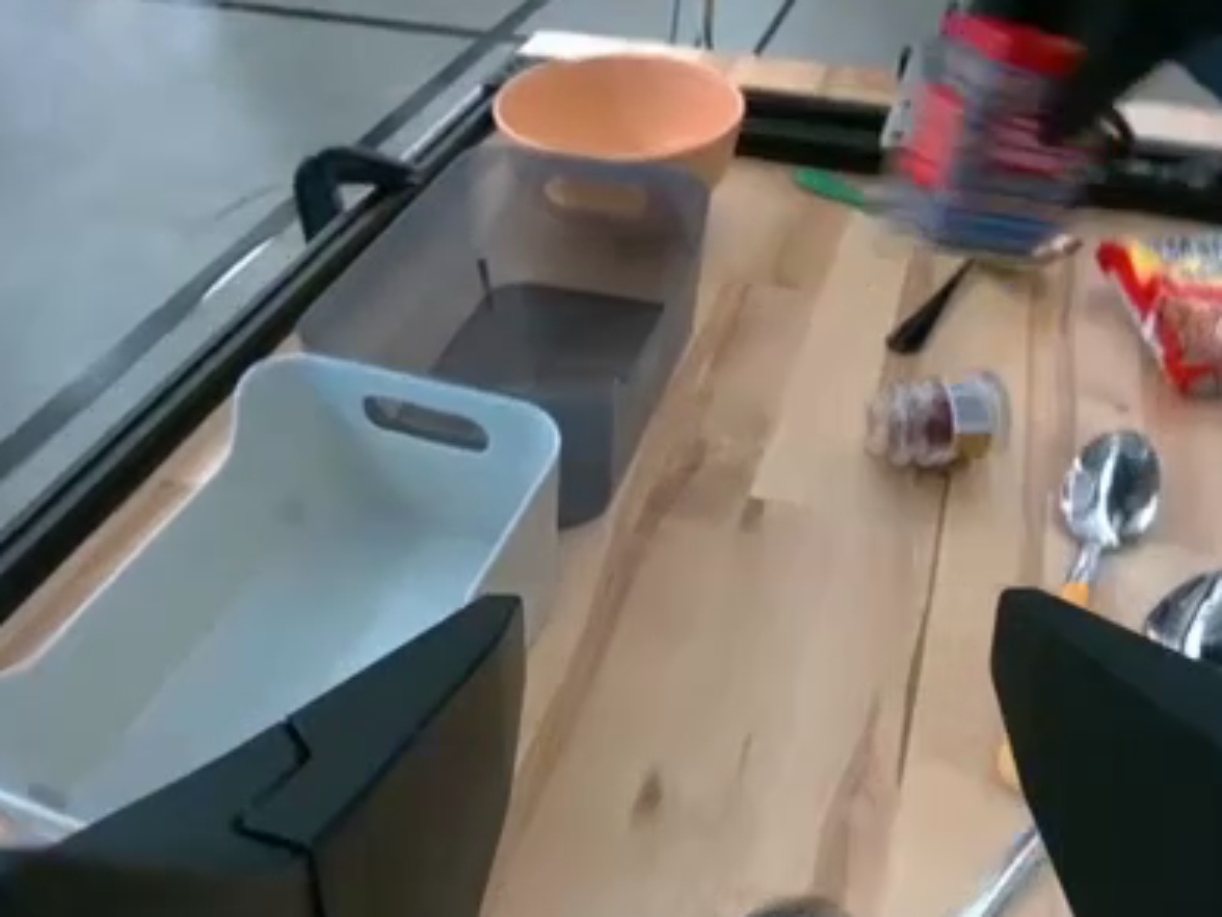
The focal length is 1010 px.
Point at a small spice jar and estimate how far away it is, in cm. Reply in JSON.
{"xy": [936, 419], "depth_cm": 45.9}
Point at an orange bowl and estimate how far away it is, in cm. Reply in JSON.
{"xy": [612, 107], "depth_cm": 67.0}
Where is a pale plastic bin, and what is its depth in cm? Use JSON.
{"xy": [369, 519], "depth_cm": 43.7}
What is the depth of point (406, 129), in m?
2.806
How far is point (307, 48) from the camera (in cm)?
324.8
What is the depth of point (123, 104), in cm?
292.6
